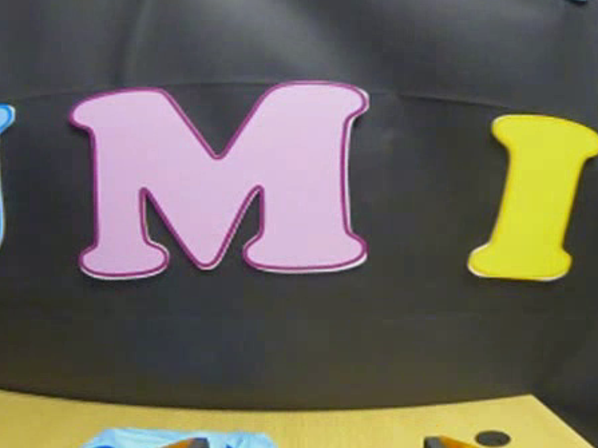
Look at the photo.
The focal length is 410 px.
Quick check: how far is point x=570, y=344 from point x=557, y=215? (Unit: centimetres) Digits only.
28.7
how far past point x=159, y=131 is point x=570, y=344, depth-wise
(Unit: centimetres) Digits only.
12.5
Along the viewing direction, how far away is point x=134, y=169? (Unit: centimetres) Digits only.
46.1
